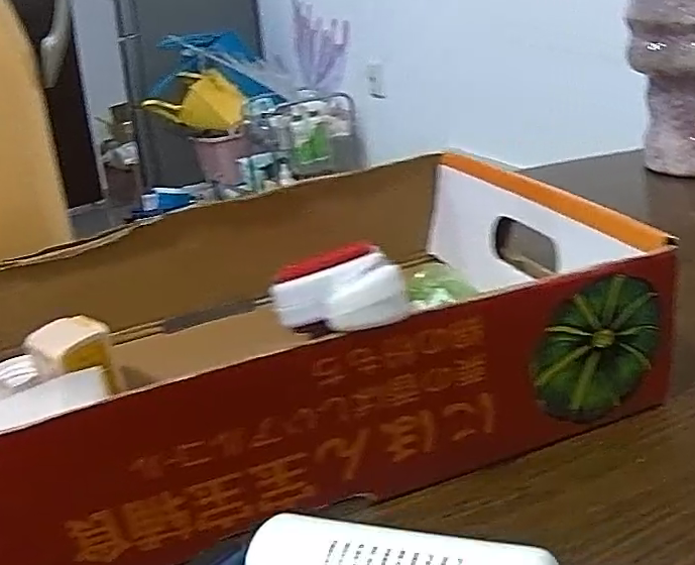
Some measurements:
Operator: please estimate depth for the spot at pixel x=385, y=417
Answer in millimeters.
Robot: 245 mm
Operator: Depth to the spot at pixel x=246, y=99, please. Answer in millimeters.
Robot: 2551 mm
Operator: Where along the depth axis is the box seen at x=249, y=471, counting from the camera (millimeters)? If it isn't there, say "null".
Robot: 235 mm
